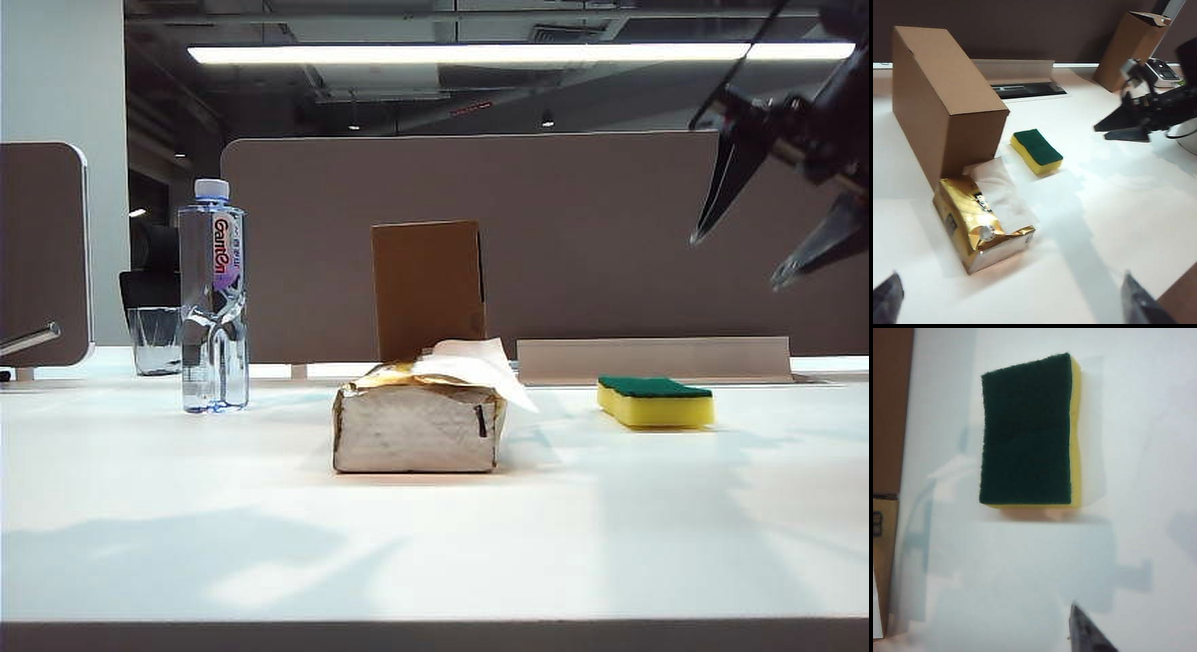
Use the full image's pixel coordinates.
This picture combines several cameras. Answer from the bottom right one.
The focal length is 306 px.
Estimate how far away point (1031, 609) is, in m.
0.23
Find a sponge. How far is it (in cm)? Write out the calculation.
Location: (1030, 428)
Edge pixels: (1030, 362), (1030, 507)
Apparent size = 507 - 362 = 145 px
Real size ≈ 10.4 cm
Distance = focal length · real size / apparent size = 306 · 10.4 / 145 = 21.9 cm
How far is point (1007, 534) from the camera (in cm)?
24.8
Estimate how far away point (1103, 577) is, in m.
0.21
